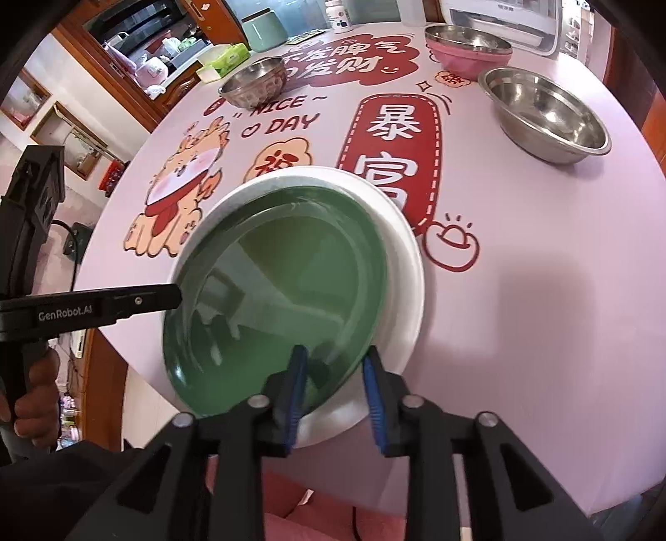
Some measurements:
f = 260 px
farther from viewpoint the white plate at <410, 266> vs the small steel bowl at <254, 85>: The small steel bowl
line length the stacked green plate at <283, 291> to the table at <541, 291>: 18.0 cm
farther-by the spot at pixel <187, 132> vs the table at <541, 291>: 23.6 cm
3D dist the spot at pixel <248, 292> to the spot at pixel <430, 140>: 21.0 cm
